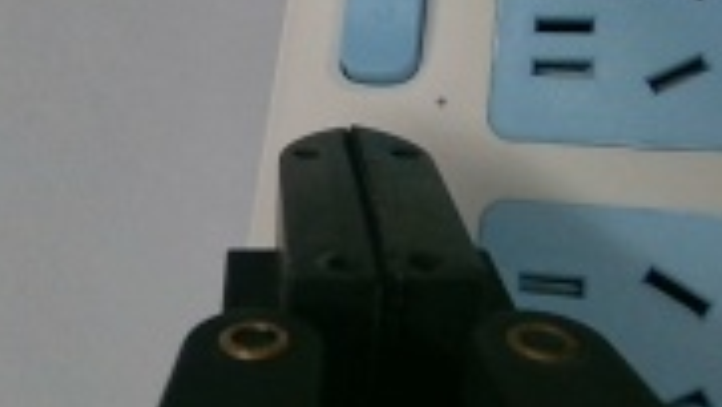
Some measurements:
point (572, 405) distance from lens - 0.065 m
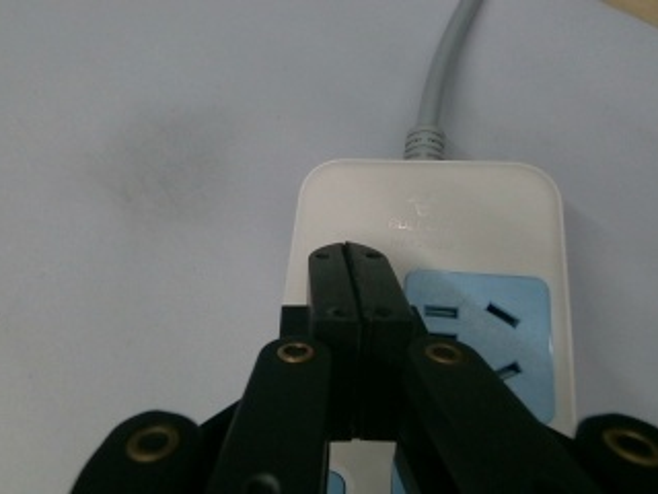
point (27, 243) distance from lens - 0.169 m
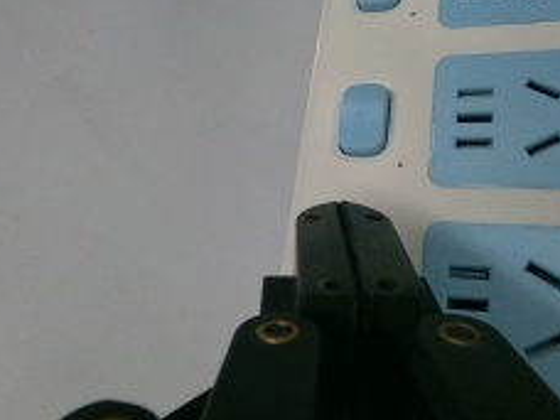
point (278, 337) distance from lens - 0.069 m
